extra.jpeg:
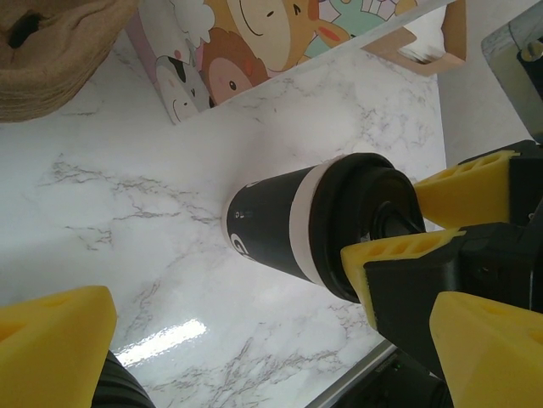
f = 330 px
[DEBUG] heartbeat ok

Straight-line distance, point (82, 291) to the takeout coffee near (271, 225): 5.4 inches.
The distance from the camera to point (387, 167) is 8.0 inches.
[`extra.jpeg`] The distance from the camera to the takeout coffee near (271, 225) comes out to 8.3 inches.
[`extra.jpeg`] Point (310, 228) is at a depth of 7.1 inches.
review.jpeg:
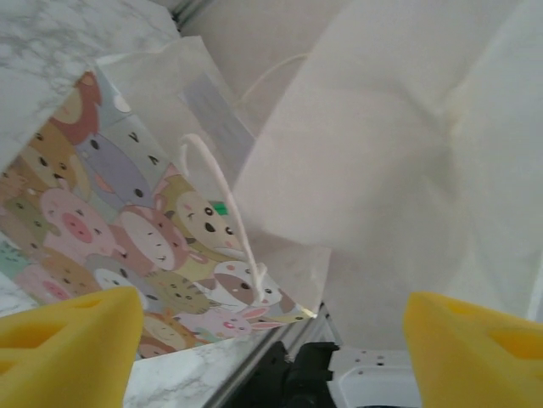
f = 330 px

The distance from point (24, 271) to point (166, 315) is 5.8 inches.
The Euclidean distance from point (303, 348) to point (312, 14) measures 24.8 inches.
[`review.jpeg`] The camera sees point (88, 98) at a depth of 6.9 inches.
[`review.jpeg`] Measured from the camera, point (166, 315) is 10.7 inches away.
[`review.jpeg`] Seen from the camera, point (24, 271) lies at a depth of 11.9 inches.
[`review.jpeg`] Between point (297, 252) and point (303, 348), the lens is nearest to point (297, 252).
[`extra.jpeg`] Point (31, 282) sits 7.5 inches from the camera.
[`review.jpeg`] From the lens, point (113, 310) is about 3.1 inches away.
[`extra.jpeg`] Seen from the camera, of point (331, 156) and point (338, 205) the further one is point (331, 156).
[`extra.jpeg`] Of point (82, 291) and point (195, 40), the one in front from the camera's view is point (82, 291).
